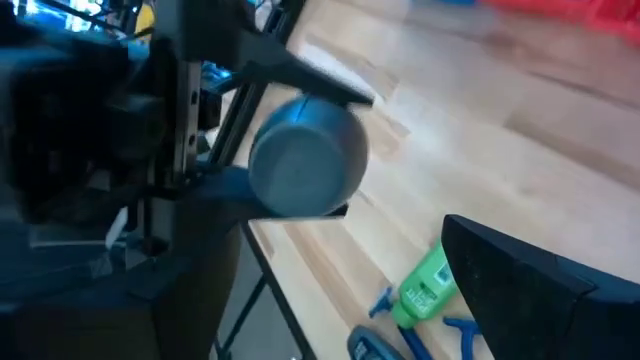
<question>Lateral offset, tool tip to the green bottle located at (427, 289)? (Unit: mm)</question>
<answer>Right by 79 mm.</answer>
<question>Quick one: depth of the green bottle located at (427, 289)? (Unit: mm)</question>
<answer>268 mm.</answer>
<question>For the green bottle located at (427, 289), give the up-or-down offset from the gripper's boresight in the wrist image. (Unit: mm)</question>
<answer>Down by 123 mm.</answer>
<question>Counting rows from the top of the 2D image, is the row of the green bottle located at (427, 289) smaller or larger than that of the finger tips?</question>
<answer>Larger.</answer>
